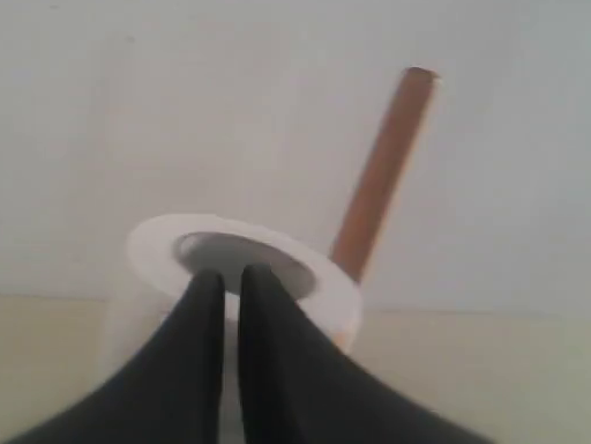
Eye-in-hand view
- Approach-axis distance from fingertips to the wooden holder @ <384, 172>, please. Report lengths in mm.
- ~226 mm
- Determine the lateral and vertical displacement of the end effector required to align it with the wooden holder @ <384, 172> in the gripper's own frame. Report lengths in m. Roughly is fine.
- right 0.09 m; down 0.05 m
